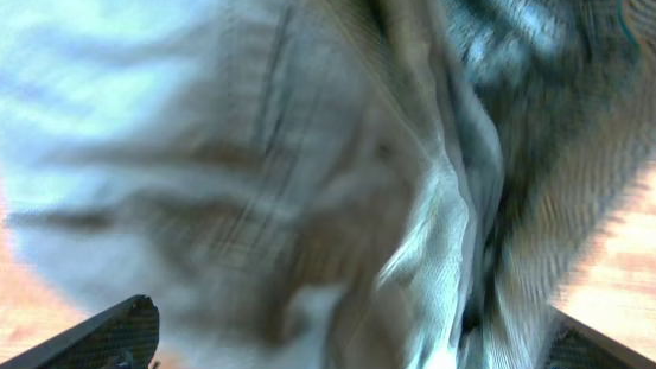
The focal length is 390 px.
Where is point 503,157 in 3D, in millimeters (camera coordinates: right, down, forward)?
(95, -15, 204)

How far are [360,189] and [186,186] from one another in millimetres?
104

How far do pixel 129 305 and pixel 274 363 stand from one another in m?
0.211

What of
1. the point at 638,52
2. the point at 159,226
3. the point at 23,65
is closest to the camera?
the point at 638,52

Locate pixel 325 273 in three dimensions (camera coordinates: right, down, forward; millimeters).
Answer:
(-1, 56, 243)

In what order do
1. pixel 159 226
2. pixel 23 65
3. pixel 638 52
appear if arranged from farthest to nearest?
pixel 159 226 > pixel 23 65 > pixel 638 52

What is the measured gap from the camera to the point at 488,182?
0.204m

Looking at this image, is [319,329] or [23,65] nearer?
[23,65]

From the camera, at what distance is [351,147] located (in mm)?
206

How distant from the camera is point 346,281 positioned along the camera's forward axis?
0.789 ft

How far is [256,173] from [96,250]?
0.425ft

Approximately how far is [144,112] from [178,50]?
0.133ft

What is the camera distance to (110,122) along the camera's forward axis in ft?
0.714

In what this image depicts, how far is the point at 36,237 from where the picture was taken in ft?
0.861

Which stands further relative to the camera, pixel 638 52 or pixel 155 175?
pixel 155 175

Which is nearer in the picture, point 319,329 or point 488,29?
point 488,29

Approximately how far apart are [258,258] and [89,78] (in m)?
0.138

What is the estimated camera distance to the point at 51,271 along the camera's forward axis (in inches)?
10.81

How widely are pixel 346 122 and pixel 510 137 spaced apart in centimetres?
8.7

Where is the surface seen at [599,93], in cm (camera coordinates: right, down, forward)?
(13.2, -4.4, 18.0)

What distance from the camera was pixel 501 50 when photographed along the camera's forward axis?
0.183m

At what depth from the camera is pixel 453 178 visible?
0.203 meters

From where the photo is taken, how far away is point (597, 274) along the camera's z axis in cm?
22.7
